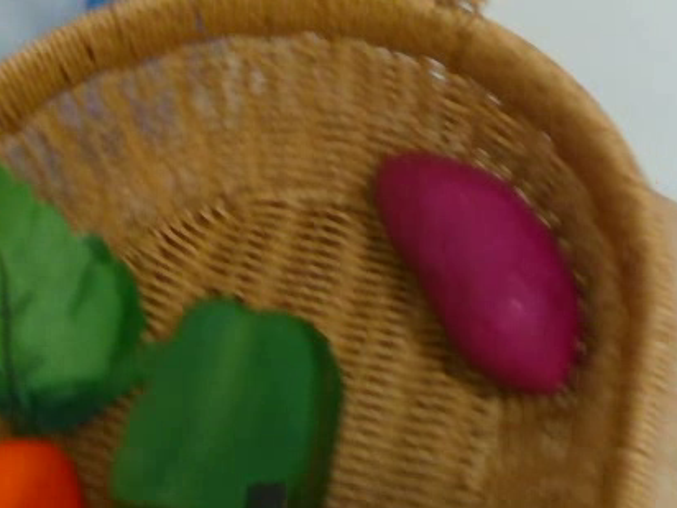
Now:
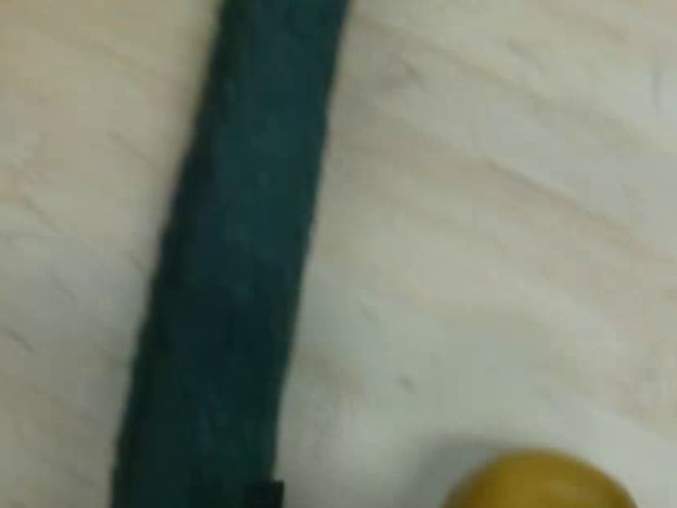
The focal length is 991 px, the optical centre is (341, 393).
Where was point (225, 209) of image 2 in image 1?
out of view
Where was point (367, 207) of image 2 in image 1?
out of view
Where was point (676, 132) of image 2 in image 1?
out of view
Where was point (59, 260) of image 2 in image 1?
out of view
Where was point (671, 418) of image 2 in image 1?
out of view
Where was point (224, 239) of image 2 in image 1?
out of view
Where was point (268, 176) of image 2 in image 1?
out of view
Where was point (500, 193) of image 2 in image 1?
out of view
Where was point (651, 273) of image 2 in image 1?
out of view
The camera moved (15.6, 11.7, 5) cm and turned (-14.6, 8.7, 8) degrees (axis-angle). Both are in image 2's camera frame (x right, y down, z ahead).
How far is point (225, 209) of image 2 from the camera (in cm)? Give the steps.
Match in image 1: out of view, so can't triangulate
Depth by eye ≈ 23.9 cm
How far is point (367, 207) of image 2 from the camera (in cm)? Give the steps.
Match in image 1: out of view, so can't triangulate
Depth by eye ≈ 27.7 cm
